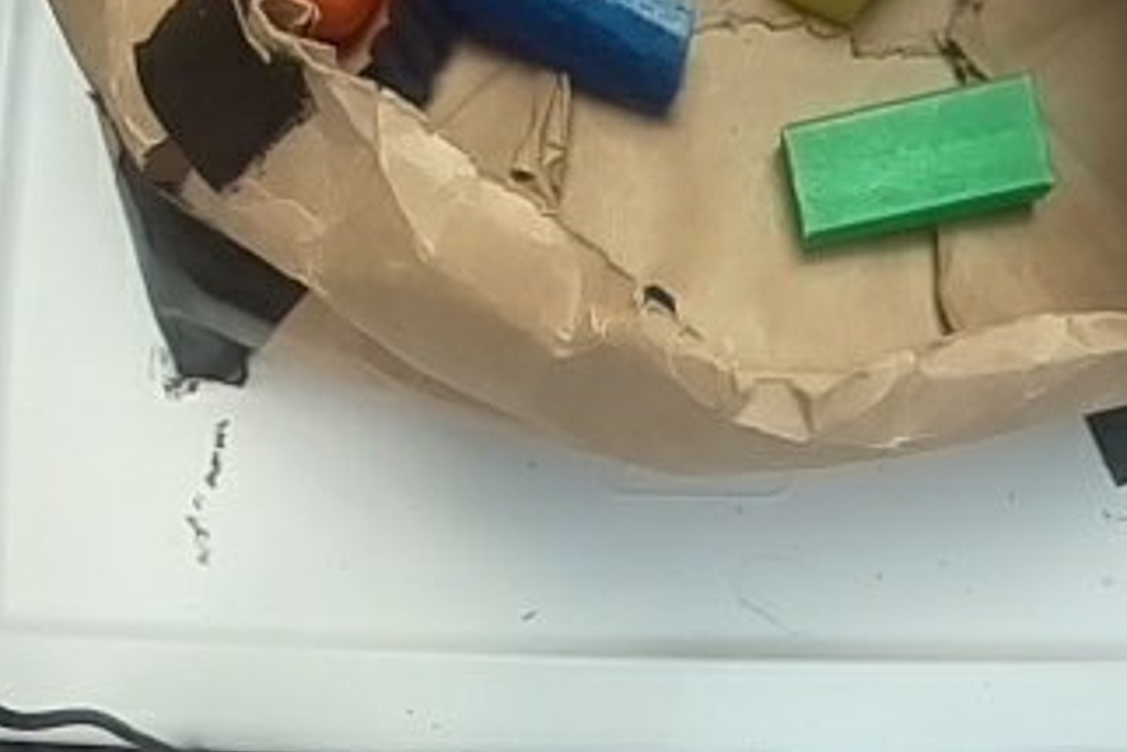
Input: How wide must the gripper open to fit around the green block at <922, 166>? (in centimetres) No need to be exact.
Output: Around 3 cm
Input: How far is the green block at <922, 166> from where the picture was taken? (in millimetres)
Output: Around 272 mm
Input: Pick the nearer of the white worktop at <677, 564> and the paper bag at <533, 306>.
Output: The paper bag
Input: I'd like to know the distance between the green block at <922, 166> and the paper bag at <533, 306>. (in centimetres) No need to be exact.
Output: Around 15 cm
